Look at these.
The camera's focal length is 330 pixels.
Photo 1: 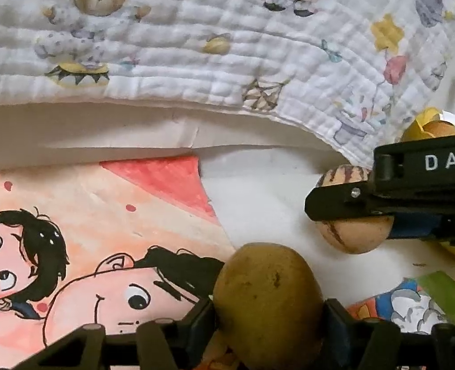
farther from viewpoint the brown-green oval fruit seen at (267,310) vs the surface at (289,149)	the surface at (289,149)
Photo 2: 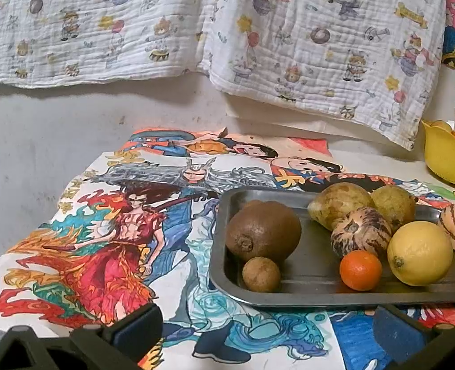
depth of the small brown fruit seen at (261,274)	22.1 centimetres
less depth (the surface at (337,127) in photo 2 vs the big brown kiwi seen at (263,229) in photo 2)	the big brown kiwi seen at (263,229) in photo 2
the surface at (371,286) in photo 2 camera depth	22.3 centimetres
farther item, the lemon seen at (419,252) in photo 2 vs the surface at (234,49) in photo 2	the surface at (234,49) in photo 2
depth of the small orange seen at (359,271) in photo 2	22.4 centimetres
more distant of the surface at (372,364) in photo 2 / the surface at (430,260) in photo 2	the surface at (430,260) in photo 2
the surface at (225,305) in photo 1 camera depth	14.4 centimetres
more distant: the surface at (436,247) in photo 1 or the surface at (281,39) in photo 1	the surface at (436,247) in photo 1
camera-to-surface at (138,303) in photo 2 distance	21.7 centimetres
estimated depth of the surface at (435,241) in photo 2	22.1 centimetres
